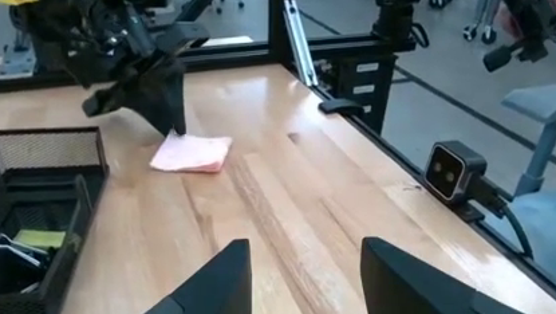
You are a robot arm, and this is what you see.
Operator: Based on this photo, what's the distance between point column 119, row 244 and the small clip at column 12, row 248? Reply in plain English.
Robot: ~7.9 centimeters
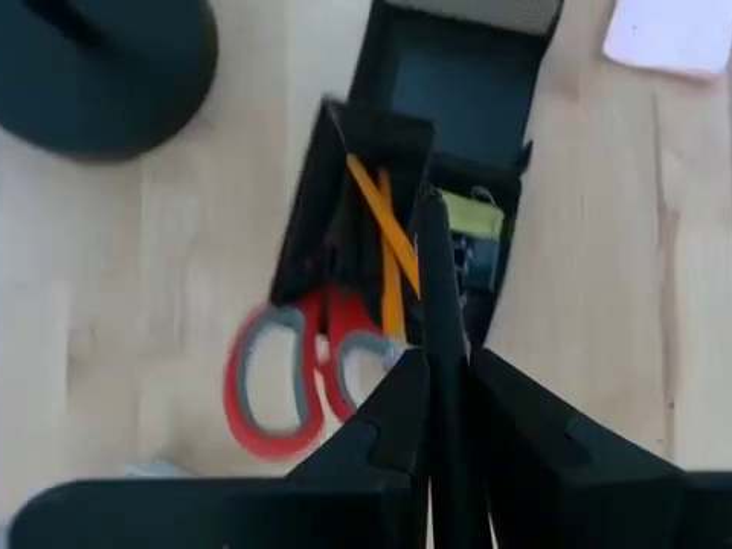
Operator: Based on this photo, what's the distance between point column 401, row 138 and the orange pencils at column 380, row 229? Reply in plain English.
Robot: ~4.5 centimeters
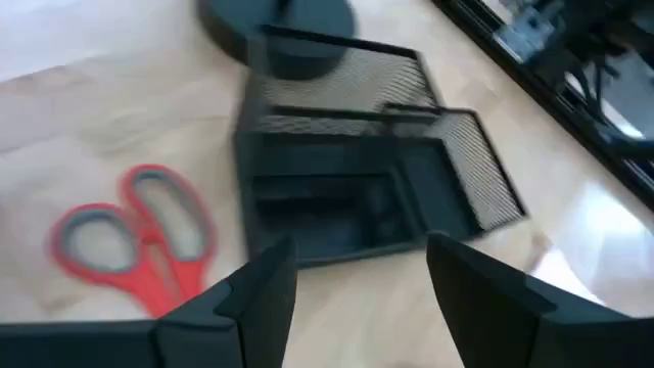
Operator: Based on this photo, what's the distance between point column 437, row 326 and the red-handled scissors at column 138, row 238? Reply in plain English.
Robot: ~20.7 centimeters
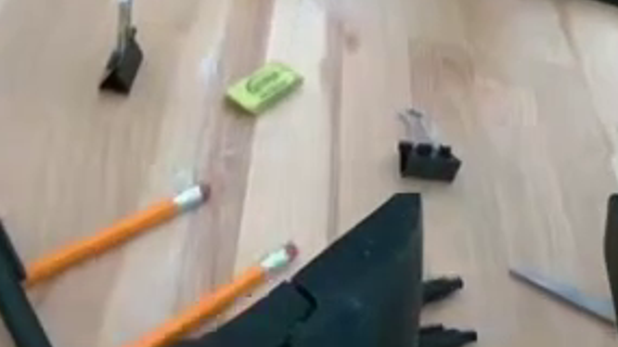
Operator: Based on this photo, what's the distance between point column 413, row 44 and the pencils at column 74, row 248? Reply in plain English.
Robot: ~26.0 centimeters
